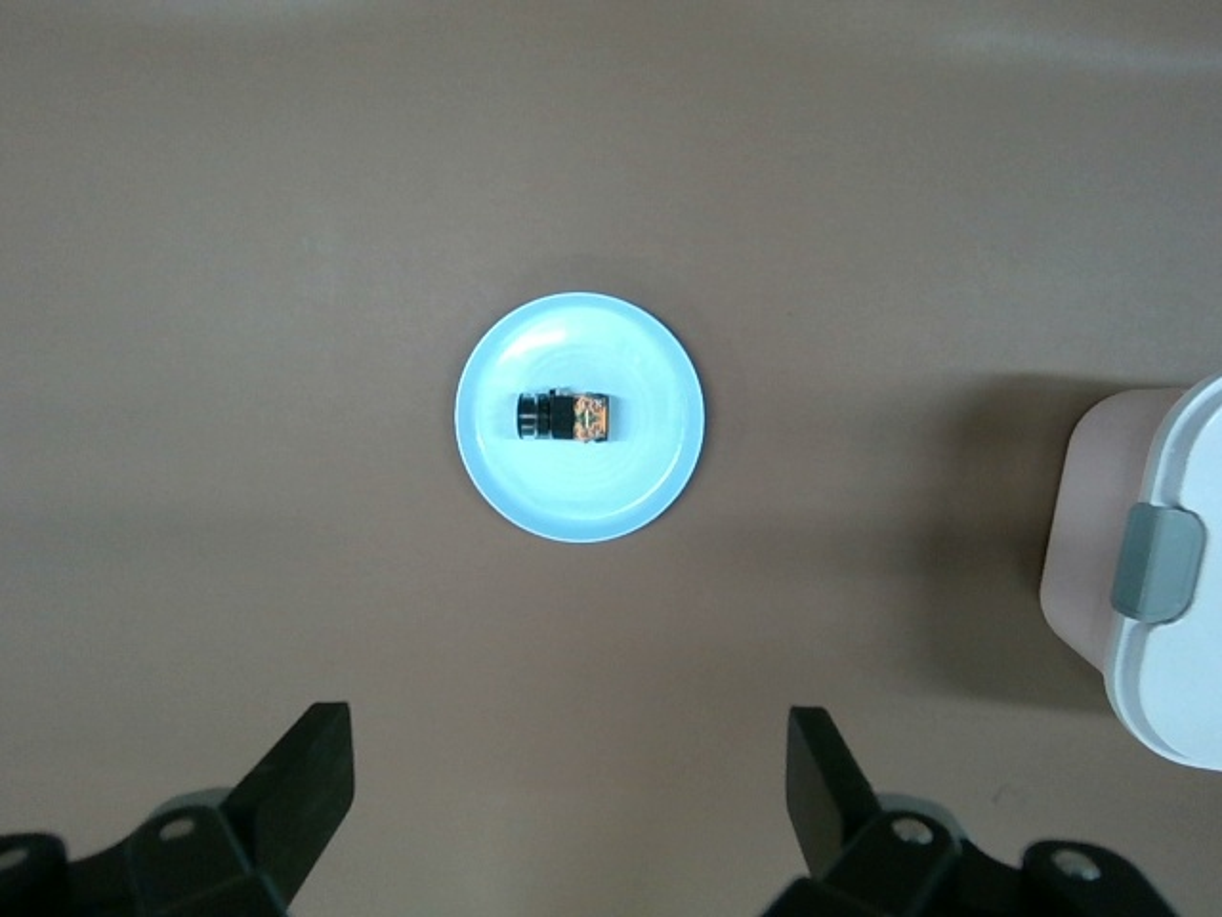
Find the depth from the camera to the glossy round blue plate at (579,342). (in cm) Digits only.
55.2
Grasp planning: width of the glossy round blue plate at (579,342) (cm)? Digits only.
18.5
